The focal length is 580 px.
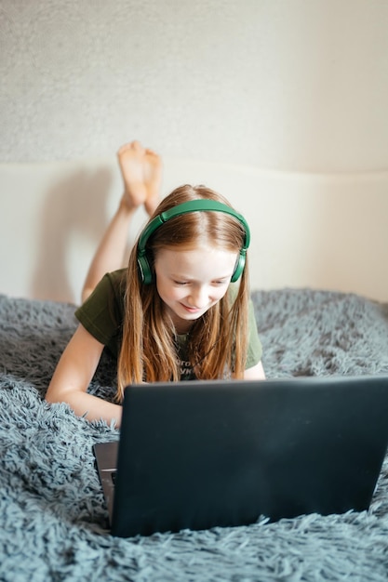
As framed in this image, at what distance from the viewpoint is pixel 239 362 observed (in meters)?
1.09

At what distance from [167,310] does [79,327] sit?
0.59ft

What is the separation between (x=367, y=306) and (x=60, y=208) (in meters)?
0.88

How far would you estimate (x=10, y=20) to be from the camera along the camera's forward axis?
4.92ft

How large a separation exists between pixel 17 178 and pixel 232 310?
0.83m

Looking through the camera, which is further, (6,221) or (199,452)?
(6,221)

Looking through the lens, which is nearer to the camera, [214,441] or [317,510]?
[214,441]

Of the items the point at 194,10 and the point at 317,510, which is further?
the point at 194,10

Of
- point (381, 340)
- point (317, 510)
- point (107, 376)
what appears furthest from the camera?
point (381, 340)

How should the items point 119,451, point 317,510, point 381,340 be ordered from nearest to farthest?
point 119,451, point 317,510, point 381,340

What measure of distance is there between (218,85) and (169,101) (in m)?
0.14

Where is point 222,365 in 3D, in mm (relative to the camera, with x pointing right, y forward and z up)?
(55, 1108, -142)

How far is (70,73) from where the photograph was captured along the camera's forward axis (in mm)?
1555

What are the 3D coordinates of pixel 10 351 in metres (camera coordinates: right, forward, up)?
(-0.38, 1.22, -0.13)

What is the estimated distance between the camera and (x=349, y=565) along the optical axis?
719 mm

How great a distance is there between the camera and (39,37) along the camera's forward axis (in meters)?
1.52

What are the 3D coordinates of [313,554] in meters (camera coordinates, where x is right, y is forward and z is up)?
(0.15, 0.73, -0.33)

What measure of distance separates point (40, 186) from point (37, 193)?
0.07 feet

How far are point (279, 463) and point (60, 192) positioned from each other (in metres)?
1.14

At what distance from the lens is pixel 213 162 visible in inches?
66.4

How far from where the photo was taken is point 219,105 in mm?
1650

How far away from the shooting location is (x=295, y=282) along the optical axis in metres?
1.77

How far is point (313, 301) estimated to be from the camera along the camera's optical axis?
1.59 metres
